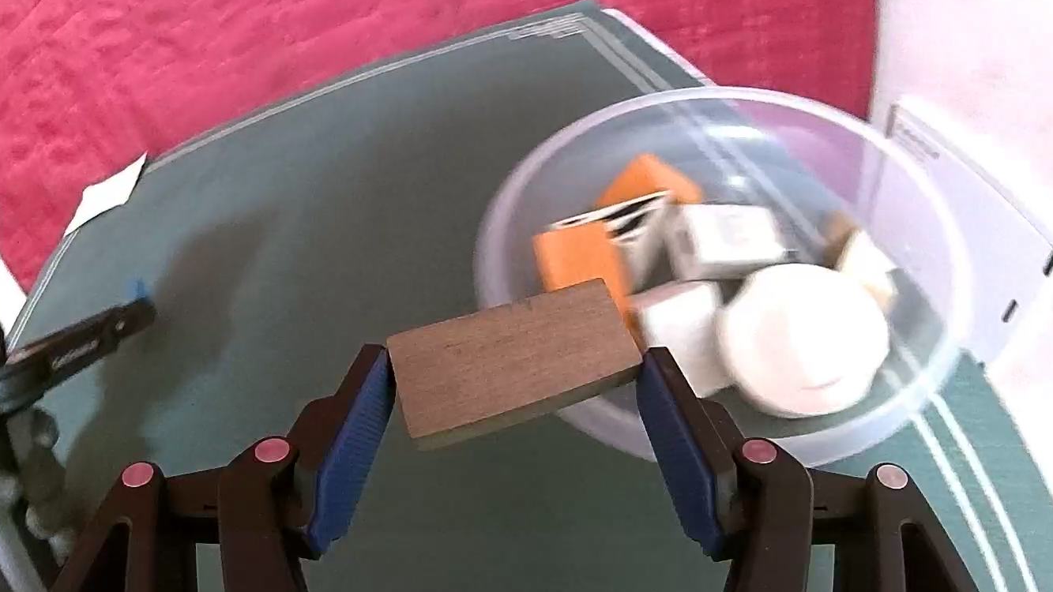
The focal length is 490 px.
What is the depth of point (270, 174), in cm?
40.3
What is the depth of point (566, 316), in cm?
12.3
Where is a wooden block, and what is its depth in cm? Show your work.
Position in the image: (487, 370)
Endpoints: (398, 395), (627, 332)
Apparent size = √((627 − 398)² + (395 − 332)²) = 238 px
Actual size ≈ 5.9 cm
Depth = focal length × actual size / apparent size = 490 × 5.9 / 238 = 12.1 cm
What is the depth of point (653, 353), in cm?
10.9
